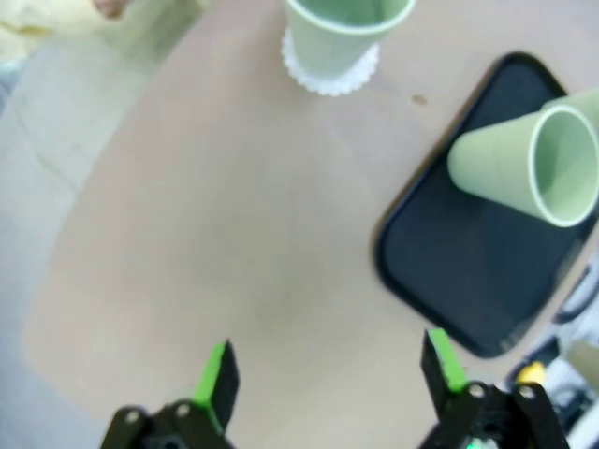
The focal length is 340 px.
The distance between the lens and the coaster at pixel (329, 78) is 31.0 centimeters.
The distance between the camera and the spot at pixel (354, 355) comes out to 39.8 centimeters.
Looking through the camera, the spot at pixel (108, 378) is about 38.3 centimeters away.
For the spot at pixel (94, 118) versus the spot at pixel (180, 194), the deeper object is the spot at pixel (94, 118).
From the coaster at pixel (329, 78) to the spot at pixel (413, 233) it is 18.9 centimeters.
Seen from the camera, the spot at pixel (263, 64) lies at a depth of 31.7 centimeters.
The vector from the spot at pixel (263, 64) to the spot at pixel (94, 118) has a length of 110.9 centimeters.
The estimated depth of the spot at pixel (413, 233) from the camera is 36.5 centimeters.
